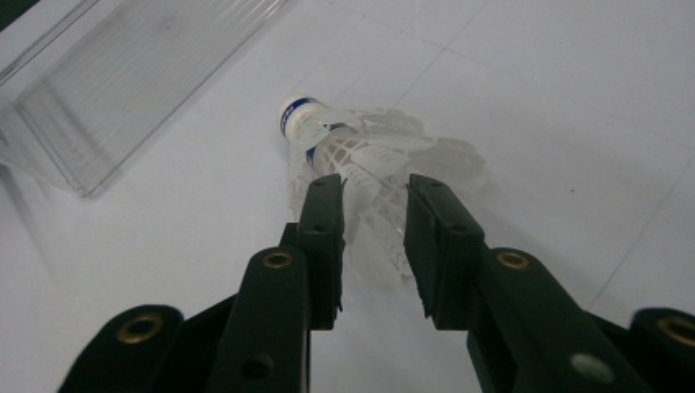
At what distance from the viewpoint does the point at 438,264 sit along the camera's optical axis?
7.7 cm

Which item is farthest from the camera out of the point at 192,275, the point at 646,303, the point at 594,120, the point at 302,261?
the point at 192,275

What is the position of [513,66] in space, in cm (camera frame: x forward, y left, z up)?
(18.0, -8.5, 6.6)

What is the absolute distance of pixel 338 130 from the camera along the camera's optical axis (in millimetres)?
139

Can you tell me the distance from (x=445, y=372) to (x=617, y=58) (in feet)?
0.535

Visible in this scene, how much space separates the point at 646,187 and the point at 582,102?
4.6cm

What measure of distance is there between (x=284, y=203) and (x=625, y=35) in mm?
185

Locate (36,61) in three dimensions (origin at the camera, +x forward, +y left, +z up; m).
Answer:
(0.307, 0.269, 0.117)

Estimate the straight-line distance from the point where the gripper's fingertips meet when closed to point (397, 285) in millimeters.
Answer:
51

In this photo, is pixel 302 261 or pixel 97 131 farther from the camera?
pixel 97 131

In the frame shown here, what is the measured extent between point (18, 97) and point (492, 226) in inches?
14.56

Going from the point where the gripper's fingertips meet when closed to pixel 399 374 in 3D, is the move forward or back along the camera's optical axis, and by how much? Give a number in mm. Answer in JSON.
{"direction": "forward", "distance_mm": 25}

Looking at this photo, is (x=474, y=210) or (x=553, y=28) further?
(x=553, y=28)

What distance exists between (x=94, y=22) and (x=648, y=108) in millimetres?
399

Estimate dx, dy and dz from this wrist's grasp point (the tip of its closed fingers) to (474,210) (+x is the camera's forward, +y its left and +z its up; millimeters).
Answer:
(42, -47, 0)

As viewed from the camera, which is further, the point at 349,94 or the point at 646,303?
the point at 349,94

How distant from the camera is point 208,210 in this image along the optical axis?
7.61 inches

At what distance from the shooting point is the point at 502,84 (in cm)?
17.7

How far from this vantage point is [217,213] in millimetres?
191

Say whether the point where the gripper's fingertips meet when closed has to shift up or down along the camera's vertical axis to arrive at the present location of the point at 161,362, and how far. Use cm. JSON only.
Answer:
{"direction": "down", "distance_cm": 1.8}

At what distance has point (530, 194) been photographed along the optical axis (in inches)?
5.97

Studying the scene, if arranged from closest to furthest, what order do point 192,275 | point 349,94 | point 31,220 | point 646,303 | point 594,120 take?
point 646,303
point 594,120
point 192,275
point 349,94
point 31,220

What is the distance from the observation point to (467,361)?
13.3cm

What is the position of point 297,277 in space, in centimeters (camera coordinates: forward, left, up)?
(6.7, 0.9, -1.5)

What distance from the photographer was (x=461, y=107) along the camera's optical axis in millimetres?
178

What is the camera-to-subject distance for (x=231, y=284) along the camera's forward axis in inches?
6.77

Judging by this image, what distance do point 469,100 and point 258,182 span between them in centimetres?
11.7
